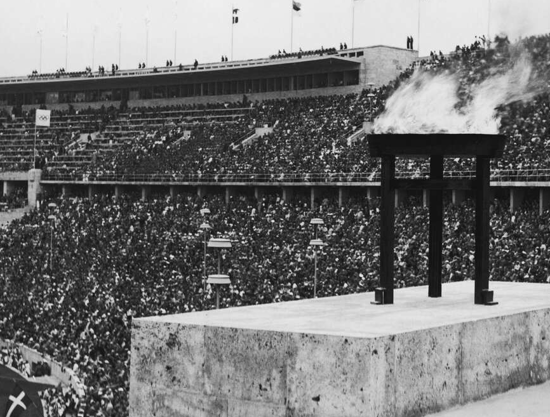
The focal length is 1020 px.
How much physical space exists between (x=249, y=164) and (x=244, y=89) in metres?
16.9

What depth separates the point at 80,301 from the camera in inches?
1443

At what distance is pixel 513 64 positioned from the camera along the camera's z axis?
1918cm

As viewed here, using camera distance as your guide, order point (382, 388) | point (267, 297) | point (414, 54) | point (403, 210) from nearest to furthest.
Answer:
point (382, 388), point (267, 297), point (403, 210), point (414, 54)

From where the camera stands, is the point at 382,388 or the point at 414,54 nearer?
the point at 382,388

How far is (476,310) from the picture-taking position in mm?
13943

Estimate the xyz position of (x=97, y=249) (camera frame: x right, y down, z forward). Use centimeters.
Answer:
(-789, 183, 4583)

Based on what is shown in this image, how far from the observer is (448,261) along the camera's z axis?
102 feet

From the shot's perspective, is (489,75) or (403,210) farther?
(403,210)

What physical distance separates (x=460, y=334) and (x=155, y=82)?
207 ft

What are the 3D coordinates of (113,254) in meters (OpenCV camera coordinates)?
(-6.85, 1.94, 43.69)

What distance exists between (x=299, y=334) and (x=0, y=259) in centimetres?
4173

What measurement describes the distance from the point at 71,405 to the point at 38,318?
13537mm

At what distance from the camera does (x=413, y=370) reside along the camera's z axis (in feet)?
36.7

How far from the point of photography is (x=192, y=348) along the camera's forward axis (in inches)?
471

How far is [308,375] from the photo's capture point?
1091cm

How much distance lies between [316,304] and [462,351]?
3.37 meters

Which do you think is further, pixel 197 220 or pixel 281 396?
pixel 197 220

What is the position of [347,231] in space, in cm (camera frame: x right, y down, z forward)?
(275, 90, 3903)

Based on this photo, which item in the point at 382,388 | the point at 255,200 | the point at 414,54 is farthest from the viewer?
the point at 414,54

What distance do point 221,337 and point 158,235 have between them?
34.1m

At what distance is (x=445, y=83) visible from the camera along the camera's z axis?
1637cm

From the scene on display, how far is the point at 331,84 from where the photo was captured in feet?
209
